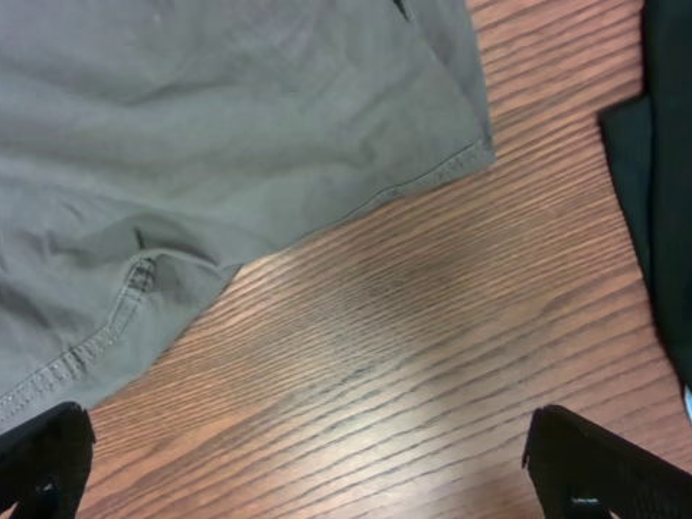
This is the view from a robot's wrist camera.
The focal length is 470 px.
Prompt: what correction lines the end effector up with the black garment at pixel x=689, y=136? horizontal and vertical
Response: To point right at the black garment at pixel x=689, y=136, I need to shift 16.7 cm right and 3.5 cm up.

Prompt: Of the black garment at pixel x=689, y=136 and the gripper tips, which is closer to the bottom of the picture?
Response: The gripper tips are nearer the bottom of the picture than the black garment at pixel x=689, y=136.

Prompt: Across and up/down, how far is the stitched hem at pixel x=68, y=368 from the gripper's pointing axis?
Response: The in-plane displacement from the gripper axis to the stitched hem at pixel x=68, y=368 amounts to 14.1 cm left and 10.1 cm down.

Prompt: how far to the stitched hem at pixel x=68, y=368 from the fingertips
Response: The stitched hem at pixel x=68, y=368 sits 22.8 cm from the gripper's fingertips.

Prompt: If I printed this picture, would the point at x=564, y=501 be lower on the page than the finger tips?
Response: Yes.

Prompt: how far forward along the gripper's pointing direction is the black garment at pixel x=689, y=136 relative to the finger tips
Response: Measured along the approach axis, the fingertips are short of the black garment at pixel x=689, y=136 by 13.8 cm.

